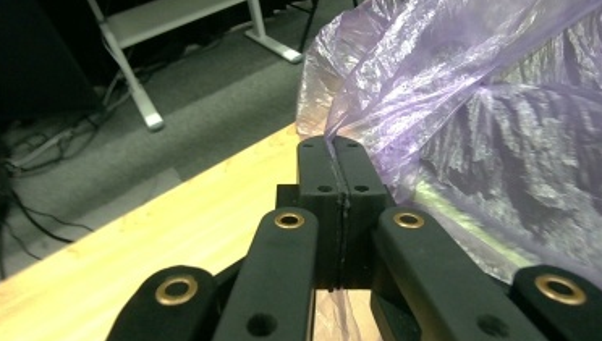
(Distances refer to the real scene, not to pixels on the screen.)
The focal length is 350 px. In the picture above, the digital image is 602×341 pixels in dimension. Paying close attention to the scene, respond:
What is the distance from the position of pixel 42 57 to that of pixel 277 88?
93.8 centimetres

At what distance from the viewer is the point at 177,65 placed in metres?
1.946

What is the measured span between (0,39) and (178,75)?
0.769 metres

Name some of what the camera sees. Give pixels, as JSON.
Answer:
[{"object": "film", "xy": [474, 105]}]

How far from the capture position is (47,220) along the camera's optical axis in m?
1.259

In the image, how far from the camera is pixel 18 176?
1442mm

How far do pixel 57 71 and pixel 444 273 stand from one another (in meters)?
1.662

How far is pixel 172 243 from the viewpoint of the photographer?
335mm

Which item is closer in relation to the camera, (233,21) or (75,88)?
(75,88)

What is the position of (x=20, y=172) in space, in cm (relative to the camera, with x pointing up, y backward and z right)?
(-0.6, -146.0, -118.0)

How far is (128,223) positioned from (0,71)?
1.447m

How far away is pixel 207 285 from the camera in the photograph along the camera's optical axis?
0.060m

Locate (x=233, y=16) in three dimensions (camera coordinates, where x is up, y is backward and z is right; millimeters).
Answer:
(926, -2085, -403)

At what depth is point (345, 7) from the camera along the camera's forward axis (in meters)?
2.154

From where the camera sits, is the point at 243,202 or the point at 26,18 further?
the point at 26,18

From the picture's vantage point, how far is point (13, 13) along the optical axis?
1.158 meters

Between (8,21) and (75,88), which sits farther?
(75,88)

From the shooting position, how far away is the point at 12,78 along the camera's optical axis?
1.355m
